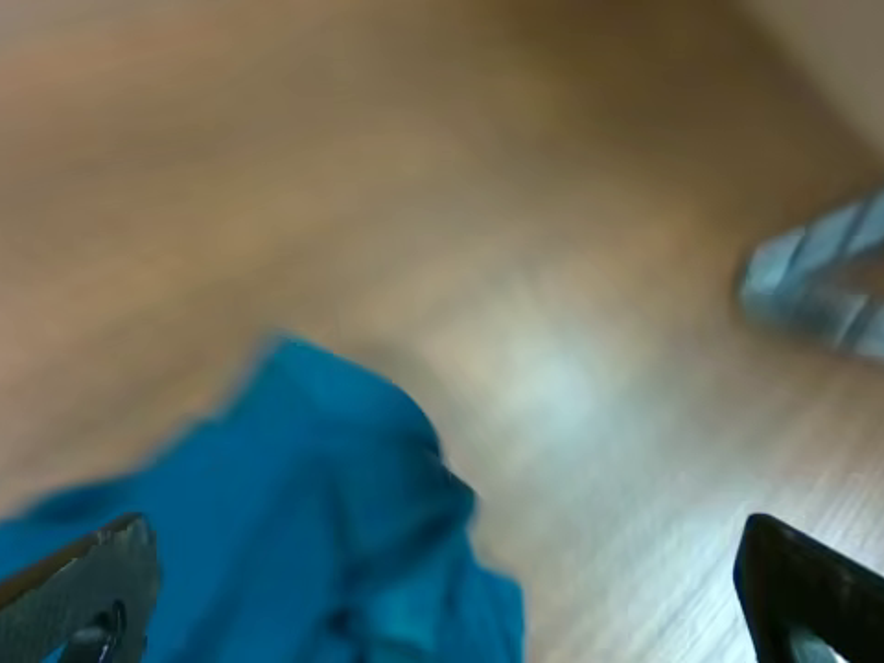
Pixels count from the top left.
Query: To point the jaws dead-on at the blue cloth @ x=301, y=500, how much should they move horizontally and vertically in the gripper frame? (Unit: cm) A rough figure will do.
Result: 8 cm left, then 14 cm down.
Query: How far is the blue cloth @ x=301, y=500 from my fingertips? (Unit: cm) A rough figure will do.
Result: 23 cm.
